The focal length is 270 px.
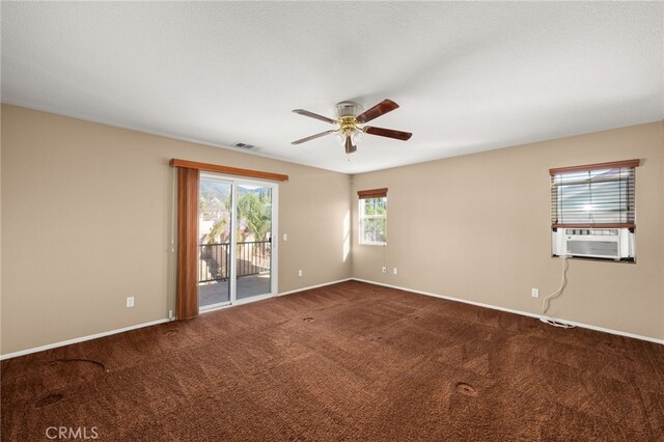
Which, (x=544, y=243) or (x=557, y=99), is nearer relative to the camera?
(x=557, y=99)

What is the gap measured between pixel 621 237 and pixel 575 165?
1.05m

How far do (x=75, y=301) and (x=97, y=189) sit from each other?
52.0 inches

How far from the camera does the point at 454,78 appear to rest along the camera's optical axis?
2279 millimetres

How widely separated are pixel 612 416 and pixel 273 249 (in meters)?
4.49

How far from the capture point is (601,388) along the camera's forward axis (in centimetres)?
228

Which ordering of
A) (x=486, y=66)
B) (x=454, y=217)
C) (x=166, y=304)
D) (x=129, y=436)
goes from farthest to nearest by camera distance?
(x=454, y=217) → (x=166, y=304) → (x=486, y=66) → (x=129, y=436)

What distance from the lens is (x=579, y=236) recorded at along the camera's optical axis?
12.1ft

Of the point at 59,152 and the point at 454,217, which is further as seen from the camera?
the point at 454,217

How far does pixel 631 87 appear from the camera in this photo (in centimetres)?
242

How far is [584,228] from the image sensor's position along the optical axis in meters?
3.65

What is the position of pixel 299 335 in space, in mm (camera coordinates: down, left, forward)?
(1413, 403, 3348)

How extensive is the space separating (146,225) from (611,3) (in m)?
4.74

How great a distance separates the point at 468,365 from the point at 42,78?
462cm

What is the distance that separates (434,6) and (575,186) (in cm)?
359

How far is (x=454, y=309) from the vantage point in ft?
14.3

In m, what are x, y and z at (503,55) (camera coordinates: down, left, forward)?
(-1.20, -1.24, 1.97)

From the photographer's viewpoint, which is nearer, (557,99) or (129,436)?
(129,436)

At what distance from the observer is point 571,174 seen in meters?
3.76

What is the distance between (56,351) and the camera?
9.50 feet

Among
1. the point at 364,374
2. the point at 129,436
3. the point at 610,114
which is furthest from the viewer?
the point at 610,114

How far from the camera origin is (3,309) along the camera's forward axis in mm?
2738

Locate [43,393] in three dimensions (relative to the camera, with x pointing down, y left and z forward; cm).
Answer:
(138, 231, 217)
